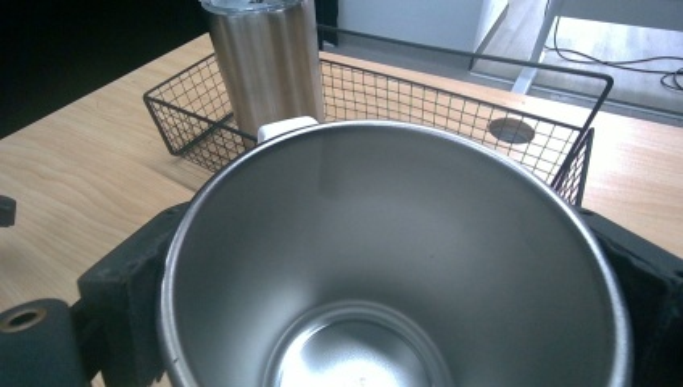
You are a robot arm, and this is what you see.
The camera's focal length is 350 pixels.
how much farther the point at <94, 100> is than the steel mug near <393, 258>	0.389 m.
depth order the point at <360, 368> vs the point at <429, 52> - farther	The point at <429, 52>.
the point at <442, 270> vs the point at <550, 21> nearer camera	The point at <442, 270>.
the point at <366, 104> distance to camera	0.450 m.
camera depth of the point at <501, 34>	1.955 m.
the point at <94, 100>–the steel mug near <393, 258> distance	0.554 m.
